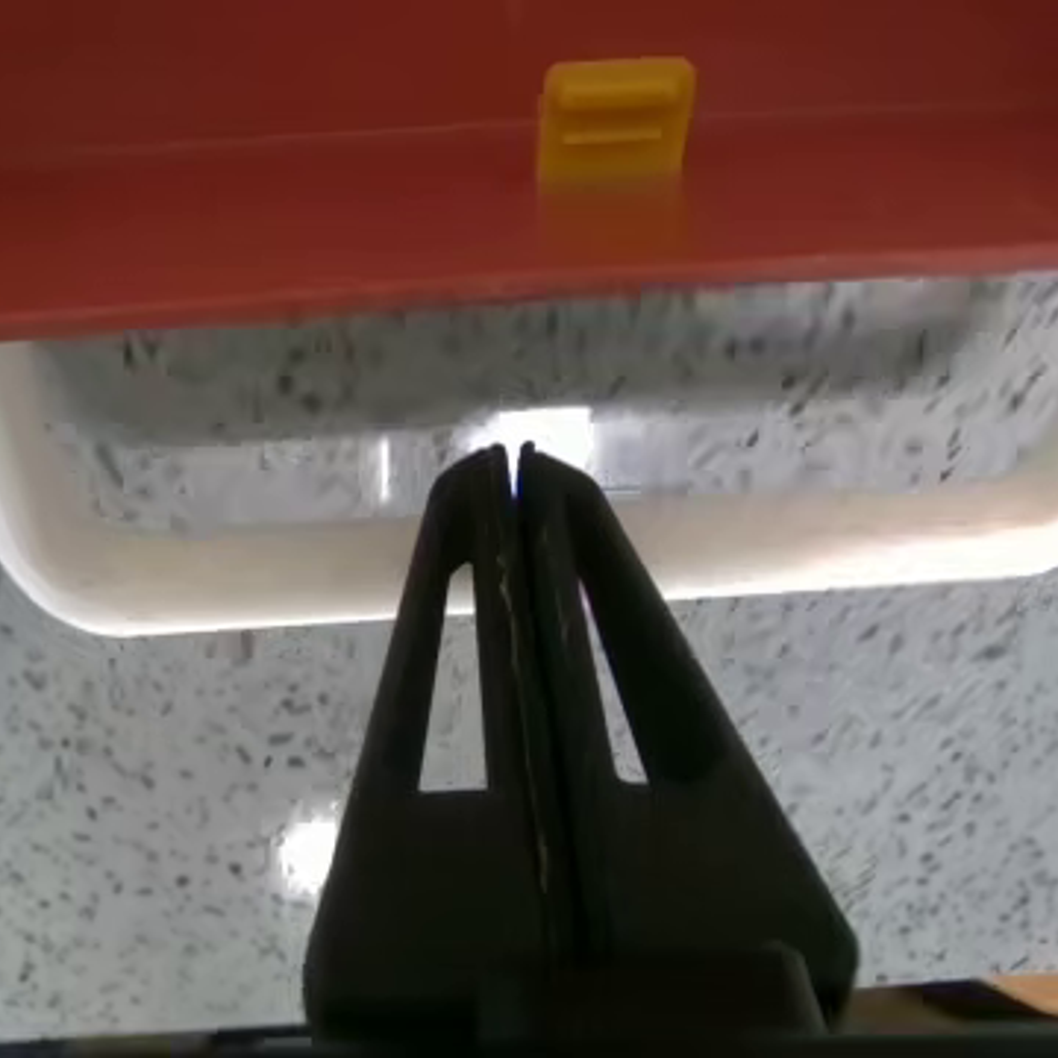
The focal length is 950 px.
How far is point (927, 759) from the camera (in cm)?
19.9
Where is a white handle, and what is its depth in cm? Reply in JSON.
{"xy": [121, 583], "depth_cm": 15.4}
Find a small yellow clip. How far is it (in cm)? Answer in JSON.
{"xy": [618, 104], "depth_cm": 10.5}
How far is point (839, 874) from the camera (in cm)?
21.5
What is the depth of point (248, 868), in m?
0.203
